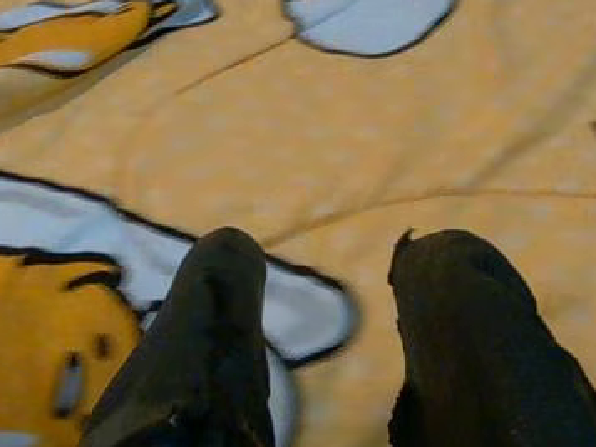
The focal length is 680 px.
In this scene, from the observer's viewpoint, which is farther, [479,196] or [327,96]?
[327,96]

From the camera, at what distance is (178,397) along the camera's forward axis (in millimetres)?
66

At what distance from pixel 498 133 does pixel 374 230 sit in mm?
105

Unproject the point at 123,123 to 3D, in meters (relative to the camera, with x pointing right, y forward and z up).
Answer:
(-0.105, 0.400, 0.060)

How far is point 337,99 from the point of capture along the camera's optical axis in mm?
416

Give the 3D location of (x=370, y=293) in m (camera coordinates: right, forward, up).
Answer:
(0.035, 0.327, -0.034)

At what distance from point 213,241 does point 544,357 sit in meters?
0.051

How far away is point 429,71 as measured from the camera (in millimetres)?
438

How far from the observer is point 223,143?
0.389m

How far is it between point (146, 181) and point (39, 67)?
0.115 metres

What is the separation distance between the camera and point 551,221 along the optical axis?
1.134ft

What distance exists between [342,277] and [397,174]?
72 millimetres

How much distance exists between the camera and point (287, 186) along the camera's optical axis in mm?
365

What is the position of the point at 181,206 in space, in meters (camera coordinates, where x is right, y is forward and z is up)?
(-0.062, 0.354, 0.009)

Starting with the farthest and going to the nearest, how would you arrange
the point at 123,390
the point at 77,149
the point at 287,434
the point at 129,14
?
the point at 129,14
the point at 77,149
the point at 287,434
the point at 123,390

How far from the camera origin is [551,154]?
14.88 inches

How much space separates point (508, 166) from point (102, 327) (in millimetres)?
228

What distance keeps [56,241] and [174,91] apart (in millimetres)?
135

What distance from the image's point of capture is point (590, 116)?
15.76 inches

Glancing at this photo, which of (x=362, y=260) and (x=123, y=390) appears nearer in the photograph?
(x=123, y=390)

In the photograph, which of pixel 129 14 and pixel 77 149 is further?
pixel 129 14

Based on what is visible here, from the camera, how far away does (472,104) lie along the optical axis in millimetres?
410

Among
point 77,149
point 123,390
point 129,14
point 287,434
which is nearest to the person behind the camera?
point 123,390
